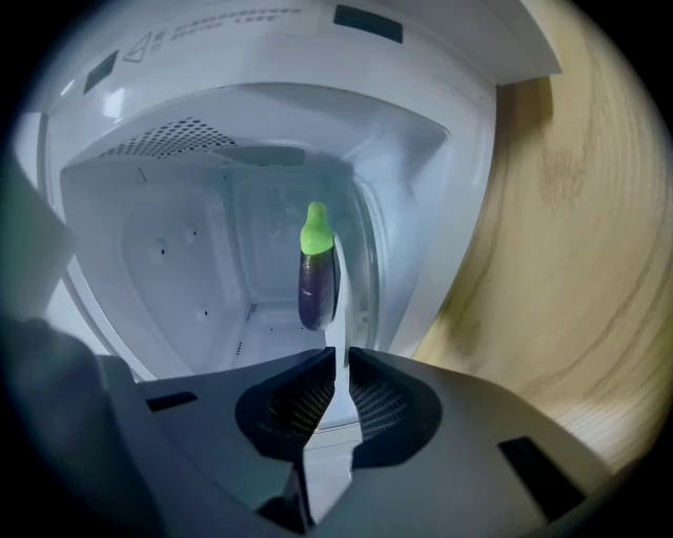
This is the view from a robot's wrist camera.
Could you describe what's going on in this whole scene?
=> A gripper is reaching toward the open white interior of what looks like a microwave. A dark purple eggplant with a bright green top is in front of the cavity, near the gripper's jaws. A light wooden surface lies on the right.
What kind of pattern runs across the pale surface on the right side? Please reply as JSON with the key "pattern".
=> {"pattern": "wood grain"}
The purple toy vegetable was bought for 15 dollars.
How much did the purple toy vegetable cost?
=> 15 dollars
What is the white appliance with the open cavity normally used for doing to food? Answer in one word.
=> Heating
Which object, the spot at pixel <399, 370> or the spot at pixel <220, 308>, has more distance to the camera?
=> the spot at pixel <220, 308>
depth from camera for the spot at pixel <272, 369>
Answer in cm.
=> 6.3 centimeters
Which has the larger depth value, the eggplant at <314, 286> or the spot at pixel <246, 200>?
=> the spot at pixel <246, 200>
